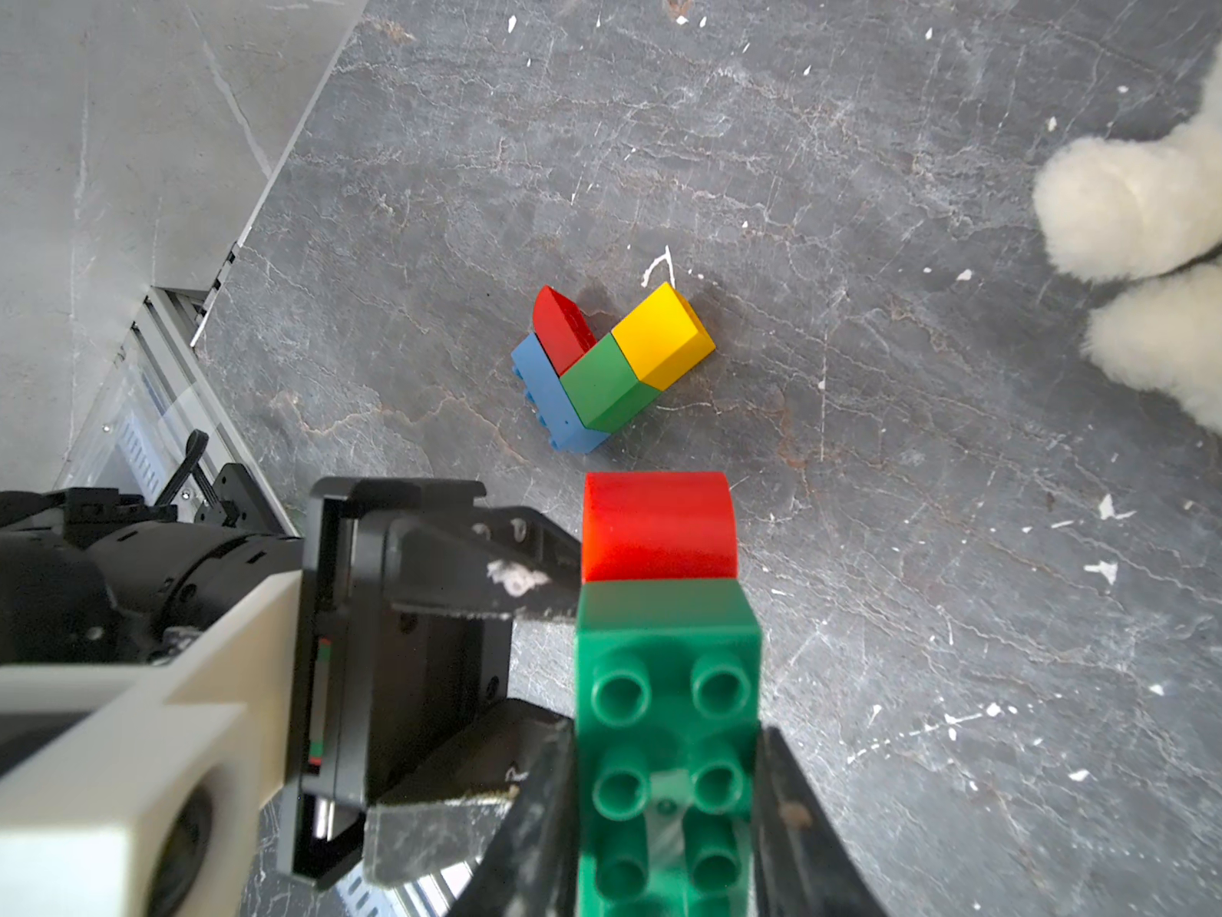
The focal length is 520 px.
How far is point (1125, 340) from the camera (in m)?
0.196
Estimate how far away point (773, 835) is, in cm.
7.4
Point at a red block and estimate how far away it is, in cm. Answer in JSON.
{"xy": [560, 326], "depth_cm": 28.4}
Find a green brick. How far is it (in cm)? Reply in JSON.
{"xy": [668, 640], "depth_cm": 8.1}
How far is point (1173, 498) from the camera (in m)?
0.208
